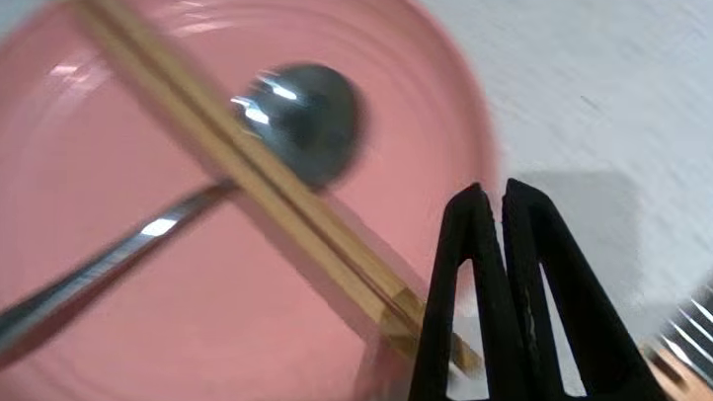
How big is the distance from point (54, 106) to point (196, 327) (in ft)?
0.367

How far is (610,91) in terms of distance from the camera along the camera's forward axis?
0.254 meters

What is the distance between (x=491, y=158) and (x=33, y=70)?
185mm

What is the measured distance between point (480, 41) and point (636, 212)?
0.097 metres

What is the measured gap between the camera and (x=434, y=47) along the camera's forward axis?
244 mm

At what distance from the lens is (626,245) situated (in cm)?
22.6

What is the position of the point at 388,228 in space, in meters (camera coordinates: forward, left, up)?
(0.236, -0.011, -0.010)

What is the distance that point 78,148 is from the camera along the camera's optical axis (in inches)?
10.66

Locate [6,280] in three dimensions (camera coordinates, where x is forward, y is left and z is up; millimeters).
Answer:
(241, 121, -29)

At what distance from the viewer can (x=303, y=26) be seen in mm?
273

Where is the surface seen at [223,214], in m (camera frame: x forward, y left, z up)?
(0.252, 0.050, -0.006)

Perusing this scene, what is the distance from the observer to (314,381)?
214mm

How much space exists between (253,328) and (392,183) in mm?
72

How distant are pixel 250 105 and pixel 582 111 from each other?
0.129m

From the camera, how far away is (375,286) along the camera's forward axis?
8.16 inches

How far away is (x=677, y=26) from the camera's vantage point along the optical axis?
26.2 centimetres

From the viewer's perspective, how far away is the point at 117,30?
0.269 m

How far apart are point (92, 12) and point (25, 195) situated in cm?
7.6
